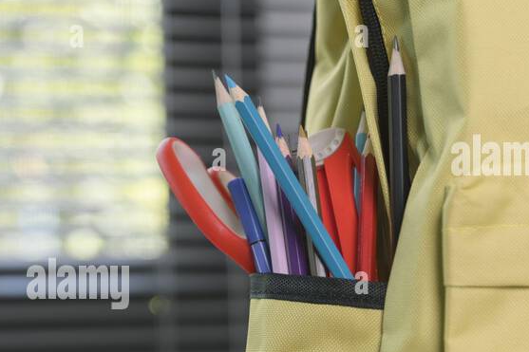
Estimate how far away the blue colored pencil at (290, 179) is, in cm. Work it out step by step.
Opposite edges: (240, 97), (344, 279)
Physical size across the line of sight ≈ 10.5 cm
Apparent size = sqrt((344 - 240)^2 + (279 - 97)^2) = 210 px
Focal length ≈ 1320 px
Depth = focal length * physical size / apparent size = 1320 * 10.5 / 210 = 66.0 cm
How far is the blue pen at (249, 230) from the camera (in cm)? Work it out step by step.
Opposite edges: (234, 177), (268, 273)
Physical size across the line of sight ≈ 5.3 cm
Apparent size = sqrt((268 - 234)^2 + (273 - 177)^2) = 102 px
Depth = focal length * physical size / apparent size = 1320 * 5.3 / 102 = 68.6 cm
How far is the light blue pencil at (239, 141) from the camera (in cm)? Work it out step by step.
Opposite edges: (213, 73), (264, 214)
Physical size across the line of sight ≈ 7.7 cm
Apparent size = sqrt((264 - 213)^2 + (214 - 73)^2) = 150 px
Depth = focal length * physical size / apparent size = 1320 * 7.7 / 150 = 67.8 cm
